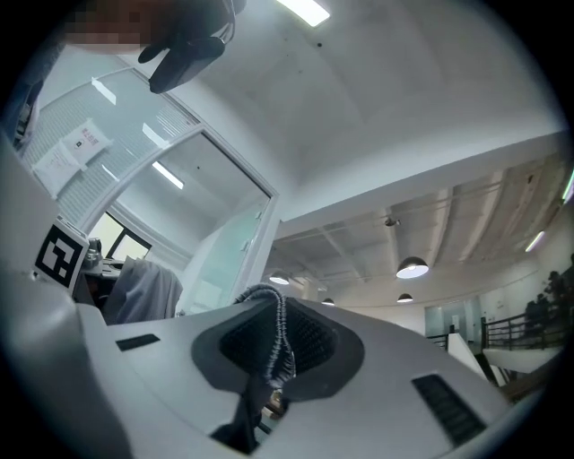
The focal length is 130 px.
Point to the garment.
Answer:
[143, 292]

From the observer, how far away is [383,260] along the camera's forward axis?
3.63 metres

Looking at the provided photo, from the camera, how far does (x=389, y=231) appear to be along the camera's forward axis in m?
2.71

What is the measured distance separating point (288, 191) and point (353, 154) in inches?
31.47

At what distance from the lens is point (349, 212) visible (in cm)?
97.5

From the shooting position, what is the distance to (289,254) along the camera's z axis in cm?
411.8

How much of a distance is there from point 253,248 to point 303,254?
332.9 centimetres

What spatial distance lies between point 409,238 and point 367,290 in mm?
2662

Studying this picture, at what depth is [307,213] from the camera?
1.11m

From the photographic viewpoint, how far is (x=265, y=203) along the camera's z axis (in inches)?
49.16

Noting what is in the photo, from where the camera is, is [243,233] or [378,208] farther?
[243,233]

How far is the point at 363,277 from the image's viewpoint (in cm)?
444.9

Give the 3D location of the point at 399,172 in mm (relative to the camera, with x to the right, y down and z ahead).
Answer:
(747, -391, 708)

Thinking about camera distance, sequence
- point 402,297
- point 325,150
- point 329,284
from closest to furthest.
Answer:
point 325,150 < point 402,297 < point 329,284

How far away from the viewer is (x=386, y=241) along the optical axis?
3.05m

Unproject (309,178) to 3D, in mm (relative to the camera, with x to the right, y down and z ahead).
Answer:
(267, -612, 1511)

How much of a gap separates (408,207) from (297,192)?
2251 mm

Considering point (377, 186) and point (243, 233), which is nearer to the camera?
point (377, 186)
